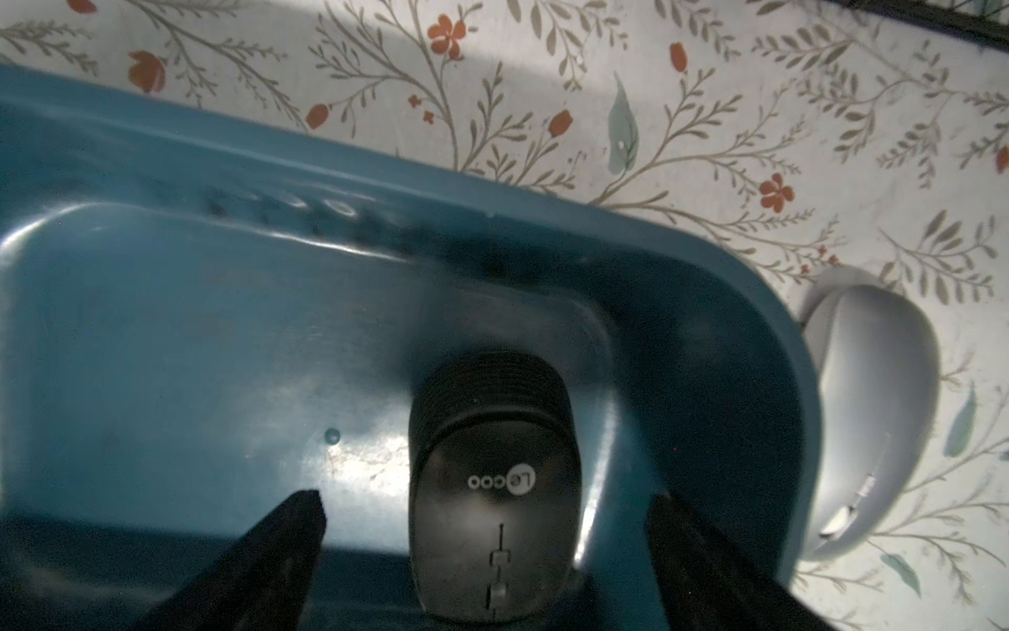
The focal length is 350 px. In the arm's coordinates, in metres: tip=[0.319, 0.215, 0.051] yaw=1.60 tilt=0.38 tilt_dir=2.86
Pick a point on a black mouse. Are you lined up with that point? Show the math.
Black mouse: at (494, 480)
Where the gripper would land: (487, 490)
Offset right in the picture ≈ 0.002 m
Offset up in the picture ≈ 0.002 m
Picture right, in the arm's axes = (cos(yaw), sin(yaw)) = (cos(1.60), sin(1.60)) = (-0.029, 1.000)
Picture up, in the arm's axes = (-sin(yaw), cos(yaw)) = (-1.000, -0.029)
Move = offset right * picture right + offset up * picture up = 0.002 * (-0.029, 1.000) + 0.002 * (-1.000, -0.029) = (-0.002, 0.002) m
Target = tip + move = (0.319, 0.215) + (-0.002, 0.002) = (0.317, 0.217) m
Distance to move = sqrt((-0.002)^2 + 0.002^2) = 0.003 m
Lined up (within 0.02 m)? 0.003 < 0.02, so yes
